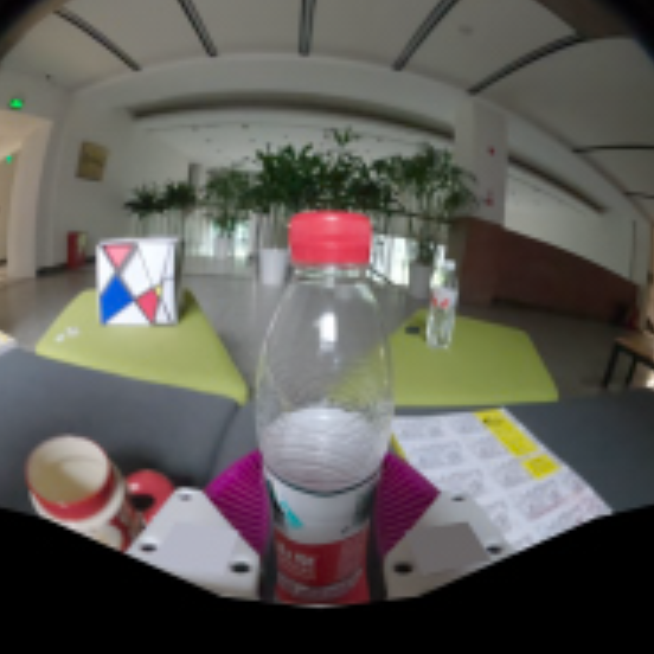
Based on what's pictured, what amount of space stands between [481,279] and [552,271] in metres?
1.801

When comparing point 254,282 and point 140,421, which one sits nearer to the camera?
point 140,421

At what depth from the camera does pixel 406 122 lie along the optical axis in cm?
477.4

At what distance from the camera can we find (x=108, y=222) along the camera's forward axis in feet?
15.204

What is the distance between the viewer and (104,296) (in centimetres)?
62.6

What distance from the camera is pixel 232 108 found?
4.497 meters

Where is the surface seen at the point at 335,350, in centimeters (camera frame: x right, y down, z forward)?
(0.3, 0.8, 10.2)

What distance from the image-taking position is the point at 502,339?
0.964 meters

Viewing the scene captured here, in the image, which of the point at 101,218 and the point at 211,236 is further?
the point at 211,236

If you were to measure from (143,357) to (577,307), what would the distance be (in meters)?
6.674

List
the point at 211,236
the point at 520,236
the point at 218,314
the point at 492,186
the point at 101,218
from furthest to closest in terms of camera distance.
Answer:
the point at 211,236, the point at 101,218, the point at 520,236, the point at 492,186, the point at 218,314

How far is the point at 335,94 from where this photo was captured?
392.6cm

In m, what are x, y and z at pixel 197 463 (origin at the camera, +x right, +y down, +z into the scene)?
(-0.149, 0.158, 0.312)

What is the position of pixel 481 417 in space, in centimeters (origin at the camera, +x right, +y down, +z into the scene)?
(25.1, 14.7, 44.5)

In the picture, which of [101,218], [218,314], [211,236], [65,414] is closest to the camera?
[65,414]

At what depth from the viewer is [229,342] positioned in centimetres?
178.0

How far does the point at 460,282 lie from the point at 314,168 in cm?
245.9

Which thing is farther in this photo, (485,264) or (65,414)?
(485,264)

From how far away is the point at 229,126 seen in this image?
5558 millimetres

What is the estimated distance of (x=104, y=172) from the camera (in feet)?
13.264

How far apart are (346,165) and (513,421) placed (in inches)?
143.76

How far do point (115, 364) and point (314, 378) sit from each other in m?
0.549

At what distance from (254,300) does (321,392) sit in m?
2.838
